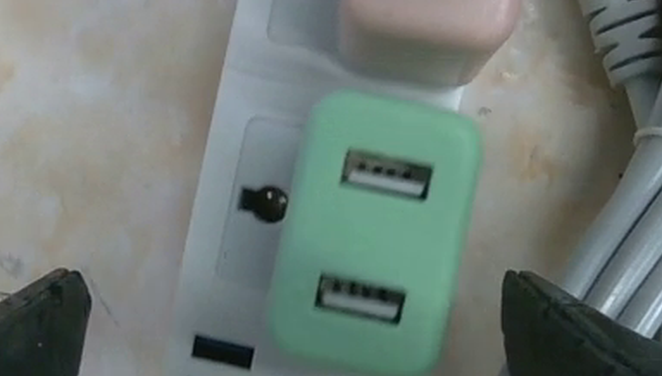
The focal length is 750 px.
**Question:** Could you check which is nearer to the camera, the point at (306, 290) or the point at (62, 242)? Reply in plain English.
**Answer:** Looking at the point at (306, 290) and the point at (62, 242), the camera sits closer to the point at (306, 290).

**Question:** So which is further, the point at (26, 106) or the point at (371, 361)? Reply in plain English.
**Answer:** Out of the point at (26, 106) and the point at (371, 361), the one further from the camera is the point at (26, 106).

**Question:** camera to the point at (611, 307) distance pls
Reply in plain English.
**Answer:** Along the camera's viewing axis, the point at (611, 307) is 14.4 cm out.

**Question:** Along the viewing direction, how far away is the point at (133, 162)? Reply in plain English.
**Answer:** In camera coordinates, the point at (133, 162) has a depth of 18.1 cm.

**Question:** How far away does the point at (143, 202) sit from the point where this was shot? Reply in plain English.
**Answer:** From the viewpoint of this photo, the point at (143, 202) is 18.1 cm away.

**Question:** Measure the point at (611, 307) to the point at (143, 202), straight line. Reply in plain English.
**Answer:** The point at (611, 307) and the point at (143, 202) are 10.8 cm apart.

